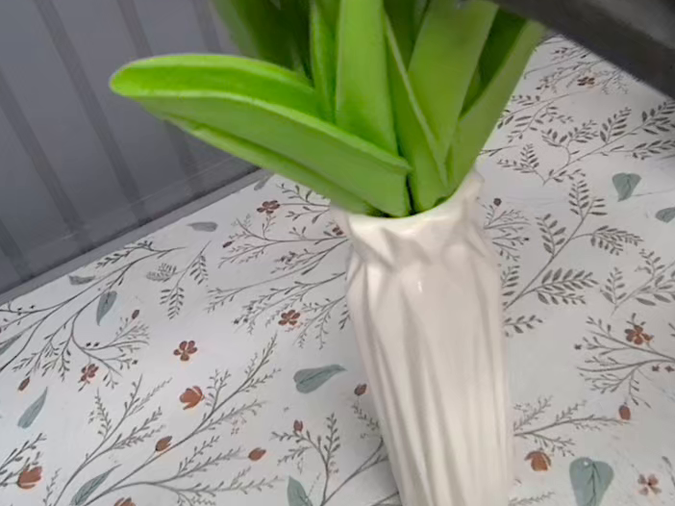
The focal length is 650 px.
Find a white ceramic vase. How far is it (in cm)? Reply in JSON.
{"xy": [426, 267], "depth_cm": 21.9}
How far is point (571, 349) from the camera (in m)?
0.370
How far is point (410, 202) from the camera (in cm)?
20.9
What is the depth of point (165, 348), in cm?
44.8
